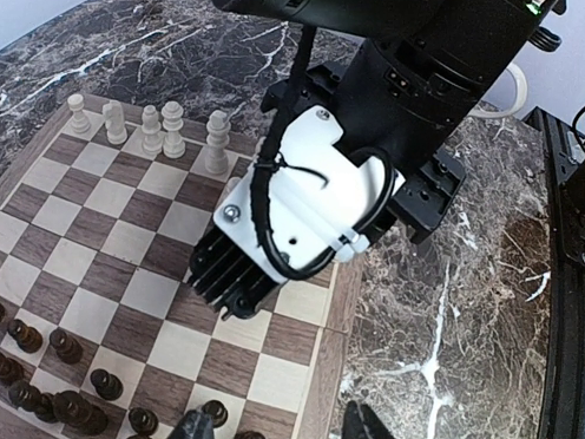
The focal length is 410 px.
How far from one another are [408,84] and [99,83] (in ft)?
1.202

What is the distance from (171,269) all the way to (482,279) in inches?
10.23

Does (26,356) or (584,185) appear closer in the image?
(26,356)

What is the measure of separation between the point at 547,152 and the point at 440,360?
1.233 feet

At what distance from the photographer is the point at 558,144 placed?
50.5cm

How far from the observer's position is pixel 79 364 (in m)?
0.204

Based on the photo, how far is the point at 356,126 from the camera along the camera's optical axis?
0.560ft

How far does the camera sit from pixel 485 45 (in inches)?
4.98

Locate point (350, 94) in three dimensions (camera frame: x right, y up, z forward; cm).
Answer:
(2.6, 5.4, 16.9)

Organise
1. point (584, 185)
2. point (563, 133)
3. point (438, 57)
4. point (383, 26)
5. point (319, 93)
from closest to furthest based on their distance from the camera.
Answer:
1. point (383, 26)
2. point (438, 57)
3. point (319, 93)
4. point (584, 185)
5. point (563, 133)

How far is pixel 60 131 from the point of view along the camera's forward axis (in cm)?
30.2

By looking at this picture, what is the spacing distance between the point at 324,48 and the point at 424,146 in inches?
15.70

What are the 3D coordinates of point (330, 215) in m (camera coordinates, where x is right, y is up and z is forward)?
(0.014, 0.002, 0.149)

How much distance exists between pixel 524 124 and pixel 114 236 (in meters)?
0.544

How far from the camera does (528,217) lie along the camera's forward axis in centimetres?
39.3

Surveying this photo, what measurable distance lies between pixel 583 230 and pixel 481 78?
0.367 metres

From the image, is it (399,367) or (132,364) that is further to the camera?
(399,367)

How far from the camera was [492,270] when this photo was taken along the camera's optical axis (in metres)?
0.338

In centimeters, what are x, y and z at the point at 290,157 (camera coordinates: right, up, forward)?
(-0.1, 2.4, 15.7)

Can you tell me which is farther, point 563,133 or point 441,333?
point 563,133

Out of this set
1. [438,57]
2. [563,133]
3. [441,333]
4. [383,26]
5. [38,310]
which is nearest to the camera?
[383,26]

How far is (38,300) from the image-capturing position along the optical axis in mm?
219

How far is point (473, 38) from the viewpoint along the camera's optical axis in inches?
4.96
